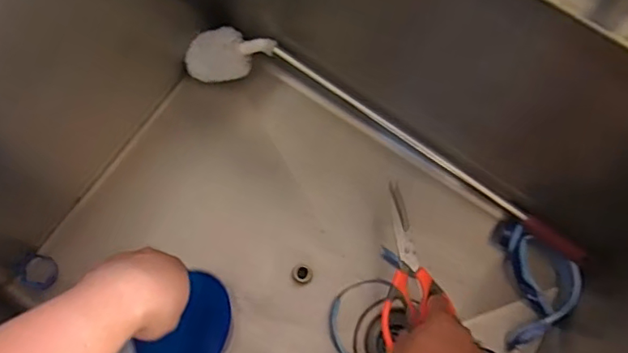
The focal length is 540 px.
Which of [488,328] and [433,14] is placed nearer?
[488,328]

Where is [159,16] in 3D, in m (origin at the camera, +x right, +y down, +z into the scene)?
(-0.191, -0.197, 0.664)

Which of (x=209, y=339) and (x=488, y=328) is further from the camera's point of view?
(x=488, y=328)

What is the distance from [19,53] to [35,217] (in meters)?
0.24

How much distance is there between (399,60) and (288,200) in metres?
0.32

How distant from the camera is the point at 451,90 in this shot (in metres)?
0.88

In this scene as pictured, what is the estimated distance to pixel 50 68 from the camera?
557 mm

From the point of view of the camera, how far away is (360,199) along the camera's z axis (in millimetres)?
740

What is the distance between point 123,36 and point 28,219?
24.9 centimetres

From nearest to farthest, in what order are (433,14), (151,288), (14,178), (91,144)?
(151,288) → (14,178) → (91,144) → (433,14)

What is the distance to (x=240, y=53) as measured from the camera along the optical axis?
28.26 inches

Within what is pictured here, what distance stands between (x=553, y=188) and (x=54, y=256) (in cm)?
71.2

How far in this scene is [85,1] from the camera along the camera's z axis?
1.796 feet

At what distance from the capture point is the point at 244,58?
0.72m

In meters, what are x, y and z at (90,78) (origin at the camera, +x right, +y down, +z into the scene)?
(-0.258, -0.113, 0.622)

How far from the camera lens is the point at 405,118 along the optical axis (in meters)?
0.91

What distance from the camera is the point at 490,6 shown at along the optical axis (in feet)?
2.70

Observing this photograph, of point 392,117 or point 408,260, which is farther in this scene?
point 392,117

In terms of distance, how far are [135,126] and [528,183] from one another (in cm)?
58.8

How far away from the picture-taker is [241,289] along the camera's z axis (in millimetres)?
694

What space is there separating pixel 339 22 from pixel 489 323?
503mm

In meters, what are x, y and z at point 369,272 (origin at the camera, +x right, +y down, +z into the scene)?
(0.075, 0.129, 0.727)

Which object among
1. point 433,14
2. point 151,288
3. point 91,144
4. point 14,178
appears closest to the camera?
point 151,288
